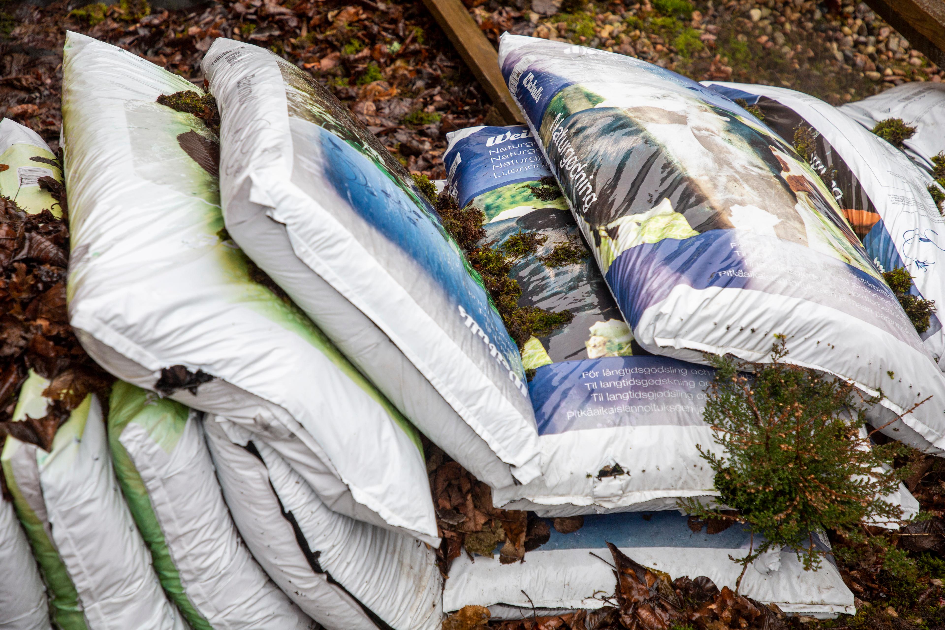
What distance is the small conifer shrub at column 792, row 456 from the camera at? From the look of it, the small conifer shrub at column 792, row 456 is 29.5 inches from the camera.
How much distance separates the camera from the white plastic soil bag at column 210, row 294? The distance between the lens and the white plastic soil bag at column 210, row 294 is 24.7 inches.
which is deeper pixel column 563, row 298 or pixel column 105, row 130 Between pixel column 563, row 298 and pixel column 105, row 130, the object deeper in the scene is pixel column 563, row 298.
Which is closest to the camera between pixel column 372, row 439 and pixel column 586, row 484? Comparing pixel column 372, row 439 with pixel column 586, row 484, the nearer to the camera is pixel column 372, row 439.
